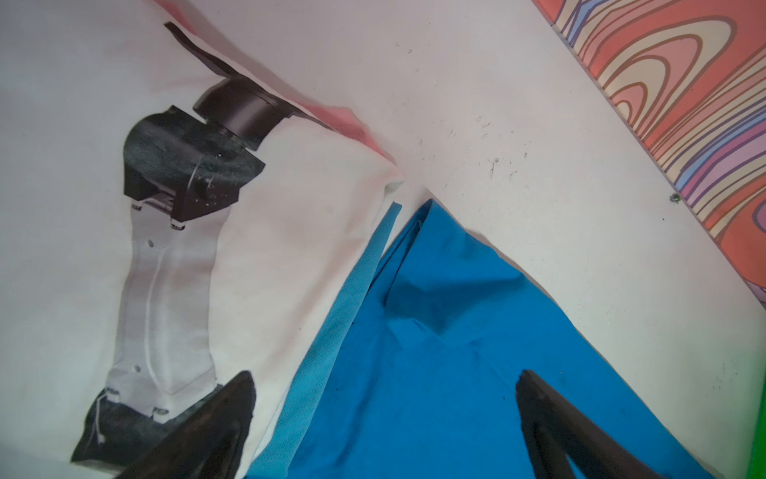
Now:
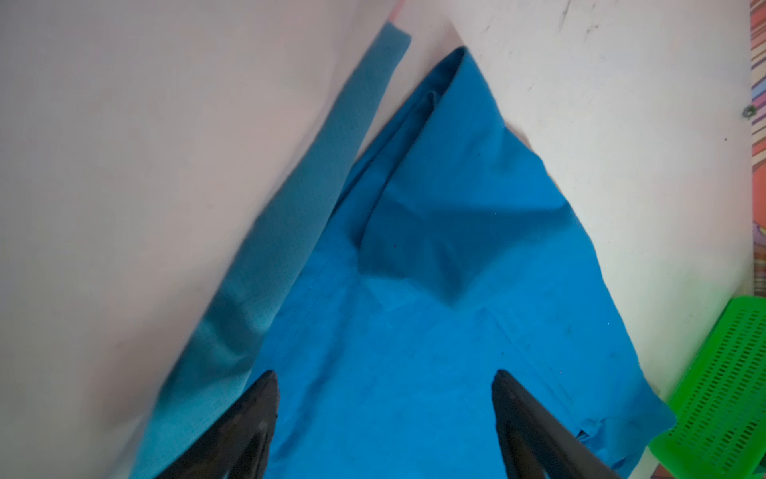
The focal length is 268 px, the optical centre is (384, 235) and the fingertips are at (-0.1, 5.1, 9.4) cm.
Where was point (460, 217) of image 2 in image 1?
[445, 287]
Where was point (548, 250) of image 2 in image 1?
[511, 306]
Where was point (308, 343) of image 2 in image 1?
[357, 371]
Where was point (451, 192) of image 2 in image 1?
[437, 272]
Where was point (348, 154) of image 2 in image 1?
[376, 256]
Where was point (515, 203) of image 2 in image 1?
[482, 276]
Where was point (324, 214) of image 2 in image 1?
[366, 288]
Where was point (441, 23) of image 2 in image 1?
[420, 190]
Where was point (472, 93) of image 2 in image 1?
[440, 219]
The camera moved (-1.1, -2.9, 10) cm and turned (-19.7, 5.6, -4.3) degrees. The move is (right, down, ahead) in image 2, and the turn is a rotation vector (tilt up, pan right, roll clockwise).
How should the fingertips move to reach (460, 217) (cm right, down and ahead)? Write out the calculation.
In image 1: (445, 287)
Lens distortion: small
Corrected for the turn = (445, 287) rotated by (19.7, -5.6, 4.3) degrees = (417, 197)
Disparity in x = 417 − 460 = -43 px
Pixels from centre = 417 − 384 = 33 px
Depth = (focal length × move right − pixels from centre × move ahead) ÷ disparity = (268 × (-1.1) − 33 × 10) ÷ (-43) = (-294.8 − 330) ÷ (-43) = -624.8 ÷ (-43) = 14.5 cm
Right of the camera = (x − centre x) × depth ÷ focal length = (460 − 384) × 14.5 ÷ 268 = 4.1 cm
Down from the camera = (y − centre y) × depth ÷ focal length = (217 − 235) × 14.5 ÷ 268 = -1.0 cm
From the fingertips = (right, down, depth) − fingertips = (4.1, -1.0, 14.5) − (-0.1, 5.1, 9.4) = (4.2, -6.1, 5.1) cm
Would closing now pinch that exact spot? no
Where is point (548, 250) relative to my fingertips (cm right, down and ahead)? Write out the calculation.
In image 1: (511, 306)
Lens distortion: small
Corrected for the turn = (511, 306) rotated by (19.7, -5.6, 4.3) degrees = (475, 219)
Disparity in x = 475 − 548 = -73 px
Pixels from centre = 475 − 384 = 91 px
Depth = (focal length × move right − pixels from centre × move ahead) ÷ disparity = (268 × (-1.1) − 91 × 10) ÷ (-73) = (-294.8 − 910) ÷ (-73) = -1204.8 ÷ (-73) = 16.5 cm
Right of the camera = (x − centre x) × depth ÷ focal length = (548 − 384) × 16.5 ÷ 268 = 10.1 cm
Down from the camera = (y − centre y) × depth ÷ focal length = (250 − 235) × 16.5 ÷ 268 = 0.9 cm
From the fingertips = (right, down, depth) − fingertips = (10.1, 0.9, 16.5) − (-0.1, 5.1, 9.4) = (10.2, -4.2, 7.1) cm
Would closing now pinch that exact spot? no
